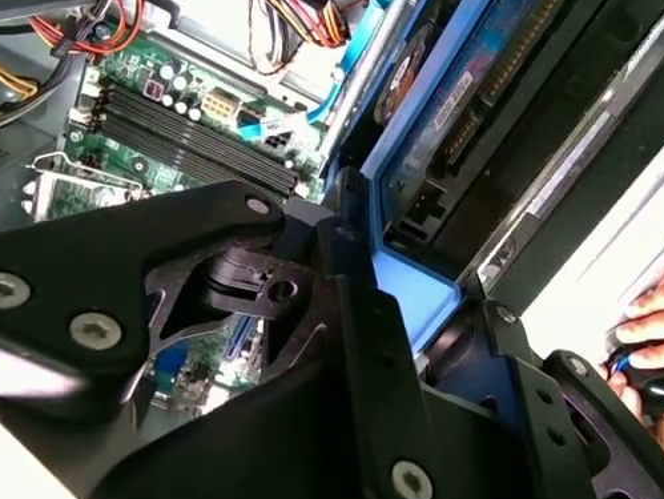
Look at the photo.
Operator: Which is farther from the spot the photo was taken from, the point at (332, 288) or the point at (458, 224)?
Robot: the point at (458, 224)
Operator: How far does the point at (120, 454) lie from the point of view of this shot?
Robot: 6.7 cm
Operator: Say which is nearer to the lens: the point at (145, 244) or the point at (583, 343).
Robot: the point at (145, 244)
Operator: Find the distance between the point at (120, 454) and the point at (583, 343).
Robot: 44.0 cm
